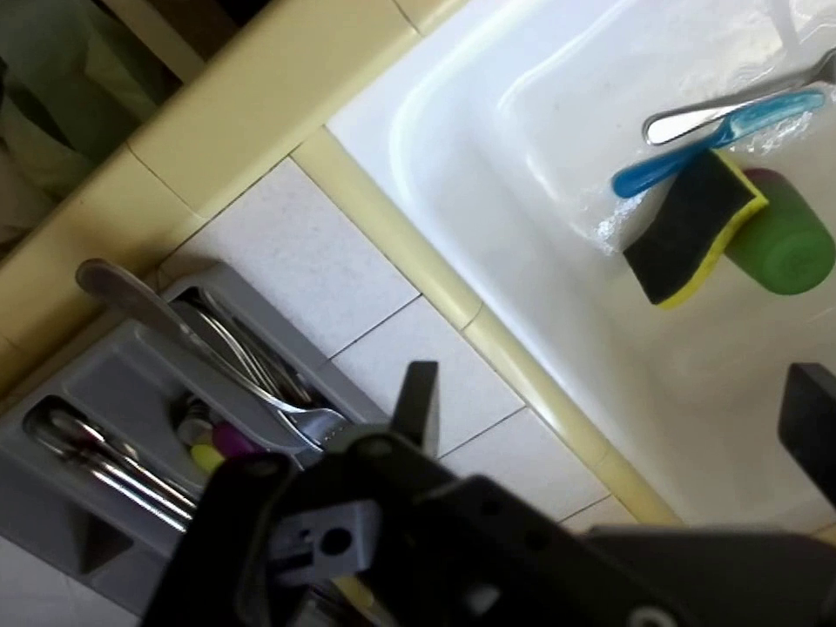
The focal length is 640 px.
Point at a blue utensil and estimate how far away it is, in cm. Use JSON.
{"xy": [663, 170], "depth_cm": 52.0}
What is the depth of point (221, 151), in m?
0.330
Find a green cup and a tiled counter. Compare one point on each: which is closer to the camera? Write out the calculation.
Green cup: pixel (787, 239), depth ≈ 45.5 cm
Tiled counter: pixel (308, 234), depth ≈ 36.2 cm
Depths: 36.2 < 45.5
Closer to the camera: tiled counter
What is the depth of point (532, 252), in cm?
49.8
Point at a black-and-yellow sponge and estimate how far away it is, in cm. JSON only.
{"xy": [696, 227], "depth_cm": 49.9}
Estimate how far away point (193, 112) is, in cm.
32.0
